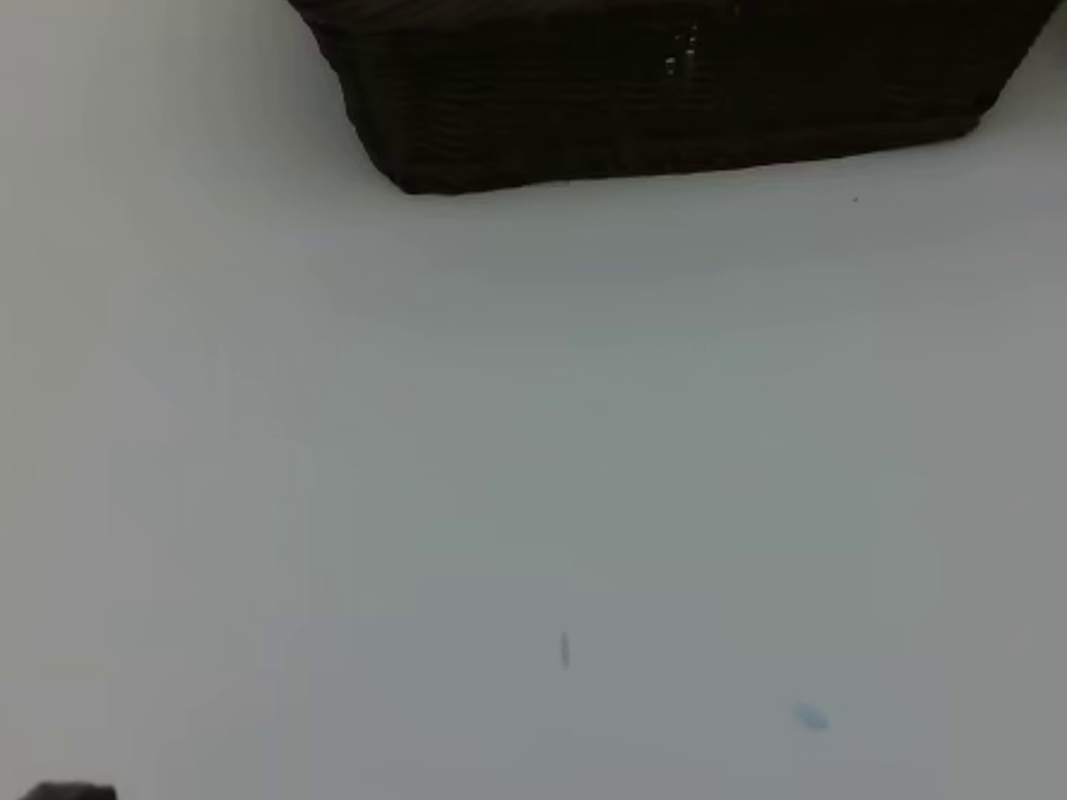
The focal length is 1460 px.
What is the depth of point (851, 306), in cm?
51.0
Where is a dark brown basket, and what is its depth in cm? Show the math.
Position in the image: (690, 51)
Edge pixels: (316, 38), (1036, 38)
Size in the image = 1036 - 316 = 720 px
True size ≈ 25.2 cm
Depth = focal length * true size / size in the image = 1460 * 25.2 / 720 = 51.1 cm
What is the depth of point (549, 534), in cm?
44.4
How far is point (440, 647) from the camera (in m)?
0.42
